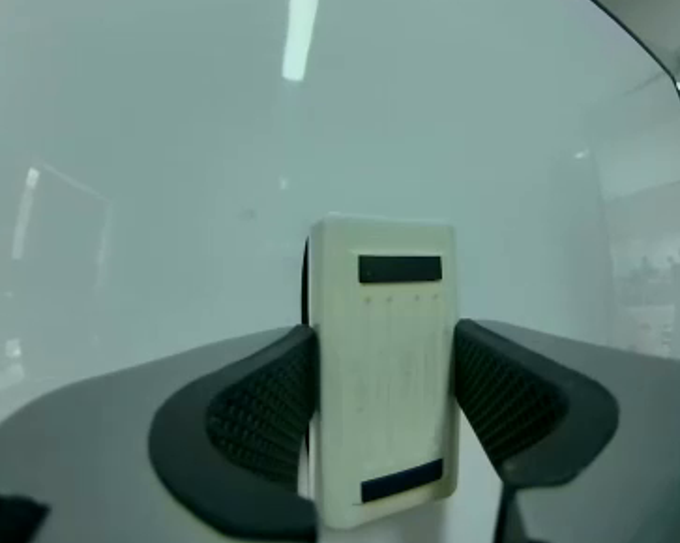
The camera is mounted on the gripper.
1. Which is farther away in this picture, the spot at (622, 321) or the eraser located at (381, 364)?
The spot at (622, 321), by depth.
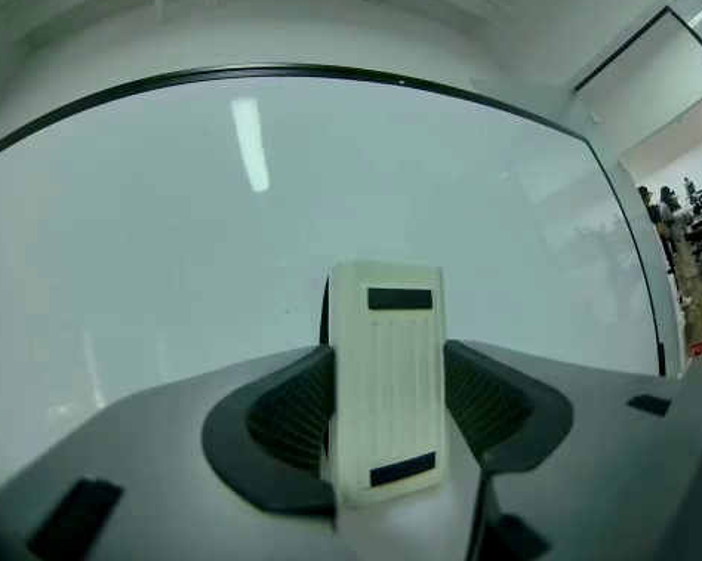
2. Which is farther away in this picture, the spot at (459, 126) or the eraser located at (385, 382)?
The spot at (459, 126), by depth.
